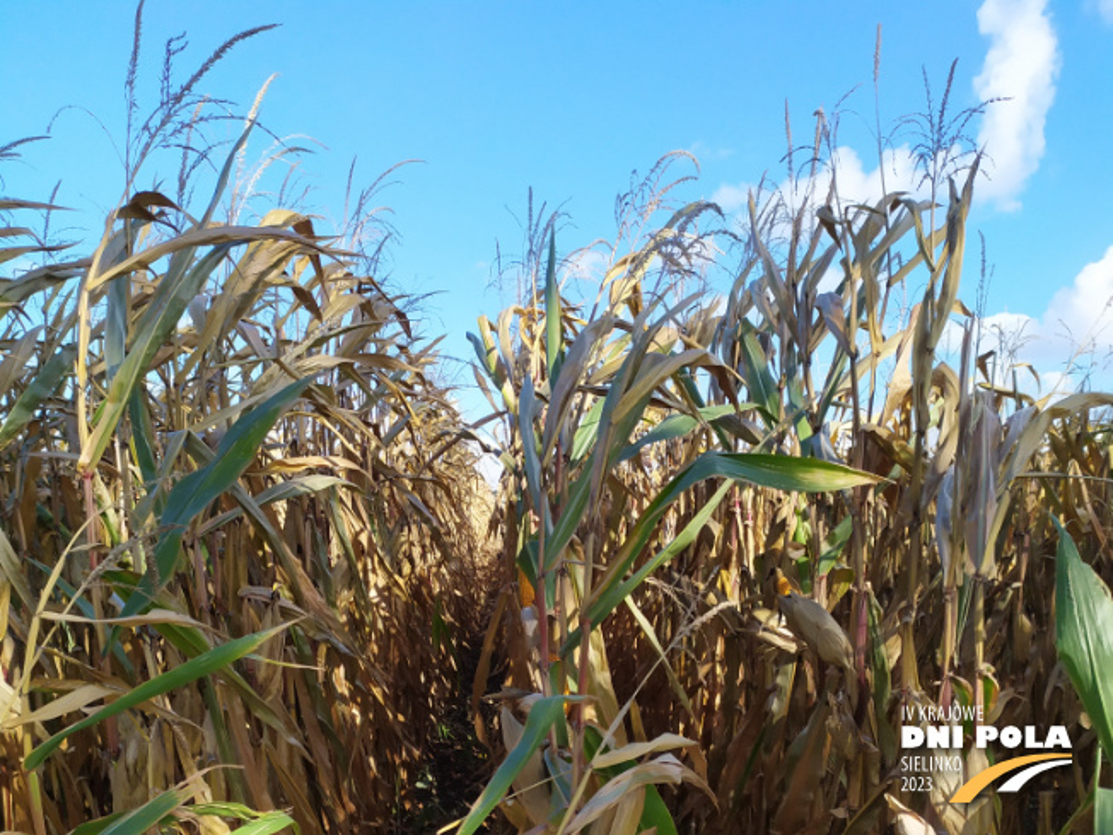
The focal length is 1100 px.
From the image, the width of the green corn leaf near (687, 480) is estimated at eight centimetres.
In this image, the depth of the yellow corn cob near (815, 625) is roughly one hundred ninety-three centimetres.
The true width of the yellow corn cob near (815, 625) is seven centimetres.
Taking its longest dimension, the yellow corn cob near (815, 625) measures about twenty-three centimetres.
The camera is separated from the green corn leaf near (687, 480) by one hundred sixty-three centimetres.
